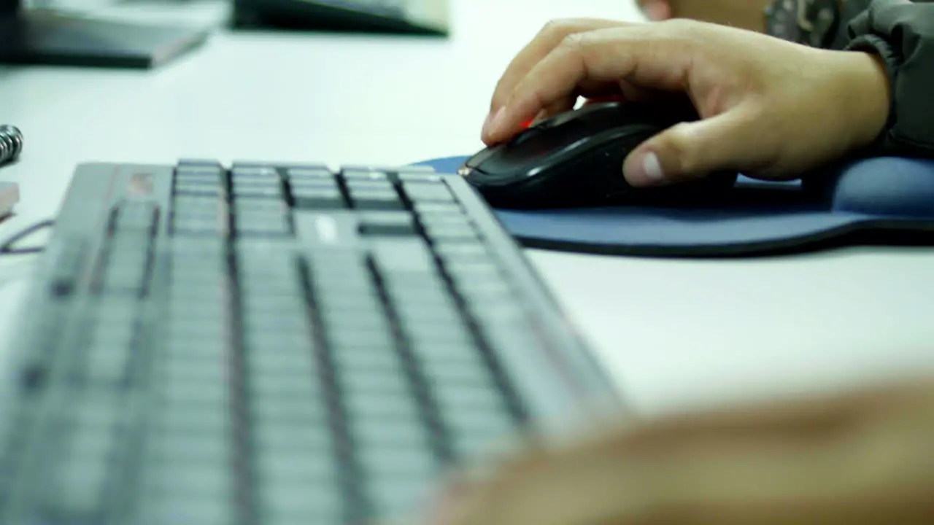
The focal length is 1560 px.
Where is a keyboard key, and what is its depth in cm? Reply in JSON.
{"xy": [187, 508], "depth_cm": 29.8}
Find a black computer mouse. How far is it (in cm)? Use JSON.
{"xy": [584, 160], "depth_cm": 51.1}
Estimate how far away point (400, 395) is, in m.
0.330
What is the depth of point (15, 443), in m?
0.311
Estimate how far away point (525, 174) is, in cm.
50.7
